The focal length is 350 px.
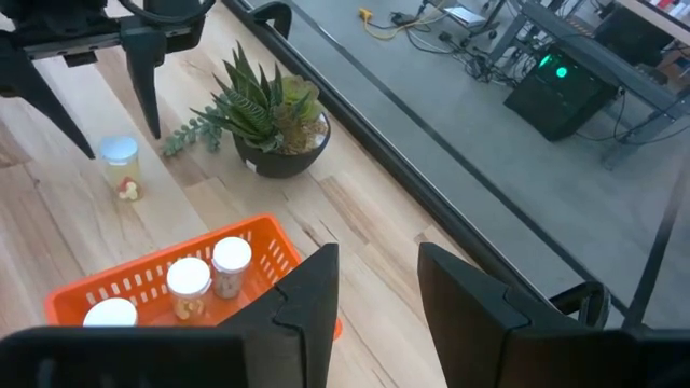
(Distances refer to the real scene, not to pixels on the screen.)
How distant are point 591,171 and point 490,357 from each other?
2891 millimetres

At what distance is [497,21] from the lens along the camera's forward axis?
2955 millimetres

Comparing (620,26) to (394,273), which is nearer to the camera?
(394,273)

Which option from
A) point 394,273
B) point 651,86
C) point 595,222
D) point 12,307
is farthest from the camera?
point 651,86

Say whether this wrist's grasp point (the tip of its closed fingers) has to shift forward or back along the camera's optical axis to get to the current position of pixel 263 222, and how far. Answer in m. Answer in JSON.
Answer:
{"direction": "forward", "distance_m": 0.176}

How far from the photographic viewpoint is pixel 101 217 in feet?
0.979

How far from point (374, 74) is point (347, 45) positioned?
320mm

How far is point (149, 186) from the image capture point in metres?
0.330

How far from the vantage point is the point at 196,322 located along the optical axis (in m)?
0.272

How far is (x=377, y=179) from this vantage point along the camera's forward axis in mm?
436

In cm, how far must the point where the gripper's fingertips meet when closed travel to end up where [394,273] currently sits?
26.2

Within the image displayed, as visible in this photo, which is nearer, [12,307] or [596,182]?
[12,307]

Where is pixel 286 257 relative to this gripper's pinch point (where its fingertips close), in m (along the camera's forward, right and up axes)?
(0.170, -0.058, -0.031)

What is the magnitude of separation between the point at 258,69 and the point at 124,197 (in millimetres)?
264

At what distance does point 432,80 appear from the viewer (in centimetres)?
248.0

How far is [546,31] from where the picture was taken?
95.52 inches

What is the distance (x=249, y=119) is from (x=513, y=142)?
2.352m

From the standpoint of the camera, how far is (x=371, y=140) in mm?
452

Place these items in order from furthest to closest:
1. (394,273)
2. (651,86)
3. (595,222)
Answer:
(651,86) → (595,222) → (394,273)

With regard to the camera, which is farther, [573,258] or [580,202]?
[580,202]

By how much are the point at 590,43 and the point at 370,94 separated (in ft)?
4.935

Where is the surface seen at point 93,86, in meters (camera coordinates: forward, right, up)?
(0.379, -0.277, 0.119)

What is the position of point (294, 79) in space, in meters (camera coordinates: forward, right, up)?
(0.371, -0.054, 0.124)

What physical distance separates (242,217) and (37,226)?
160 mm

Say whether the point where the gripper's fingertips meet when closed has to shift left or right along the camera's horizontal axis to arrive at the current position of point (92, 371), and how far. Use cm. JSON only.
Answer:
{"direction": "left", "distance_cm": 3.7}

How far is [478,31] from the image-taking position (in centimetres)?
294.5

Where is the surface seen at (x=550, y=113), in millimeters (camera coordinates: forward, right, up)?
(2438, 1437, 576)
